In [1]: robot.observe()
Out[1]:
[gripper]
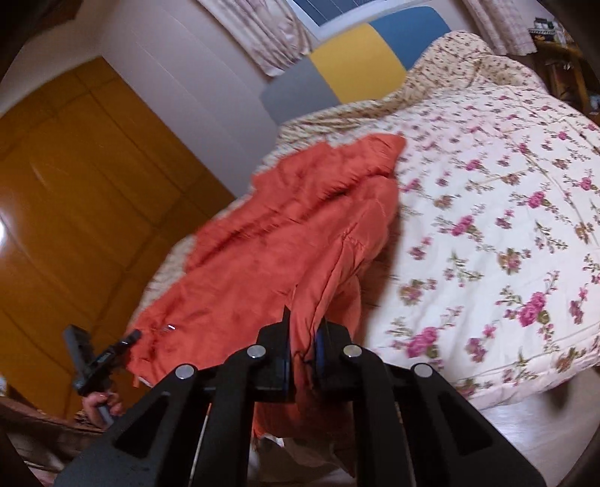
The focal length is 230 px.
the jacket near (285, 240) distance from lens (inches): 13
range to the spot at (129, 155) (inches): 50
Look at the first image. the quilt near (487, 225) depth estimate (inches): 7
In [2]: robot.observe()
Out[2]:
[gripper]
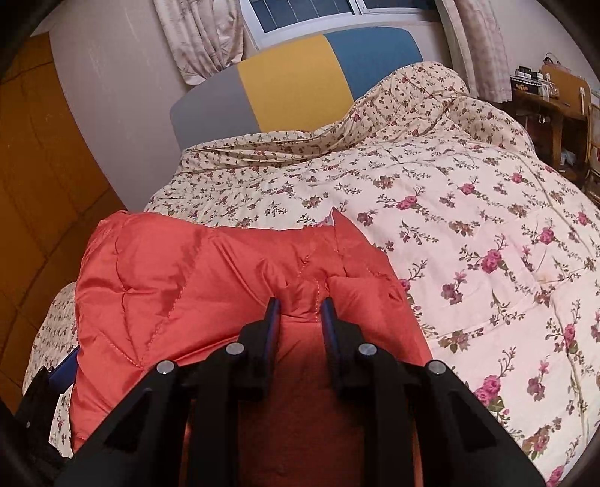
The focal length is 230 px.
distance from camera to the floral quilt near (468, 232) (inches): 7
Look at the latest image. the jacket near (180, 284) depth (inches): 5
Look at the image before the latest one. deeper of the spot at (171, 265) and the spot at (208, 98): spot at (208, 98)
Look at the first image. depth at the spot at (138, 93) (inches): 52
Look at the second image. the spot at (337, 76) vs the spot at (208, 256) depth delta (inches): 21
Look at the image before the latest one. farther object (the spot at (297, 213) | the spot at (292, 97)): spot at (292, 97)
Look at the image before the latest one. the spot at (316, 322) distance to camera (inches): 4
